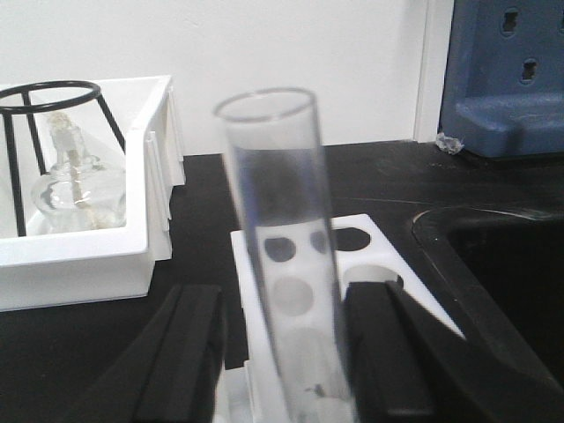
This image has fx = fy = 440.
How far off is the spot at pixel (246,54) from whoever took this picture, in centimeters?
50.8cm
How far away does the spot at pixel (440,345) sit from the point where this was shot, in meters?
0.079m
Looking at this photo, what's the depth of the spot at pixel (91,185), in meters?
0.365m
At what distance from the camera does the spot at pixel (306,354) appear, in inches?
3.9in
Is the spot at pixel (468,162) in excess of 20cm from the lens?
yes
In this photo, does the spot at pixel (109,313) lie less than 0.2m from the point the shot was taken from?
no
